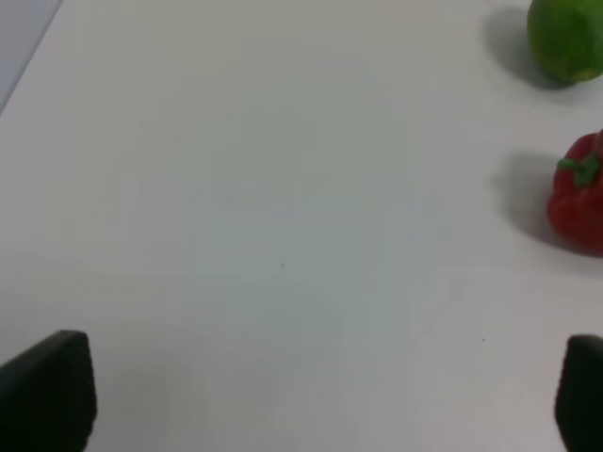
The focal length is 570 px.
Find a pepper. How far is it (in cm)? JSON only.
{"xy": [579, 193], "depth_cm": 37.4}
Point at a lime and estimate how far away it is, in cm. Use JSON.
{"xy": [565, 40], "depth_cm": 42.6}
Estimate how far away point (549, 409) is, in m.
0.35
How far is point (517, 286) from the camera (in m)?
0.39
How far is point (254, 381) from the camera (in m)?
0.35
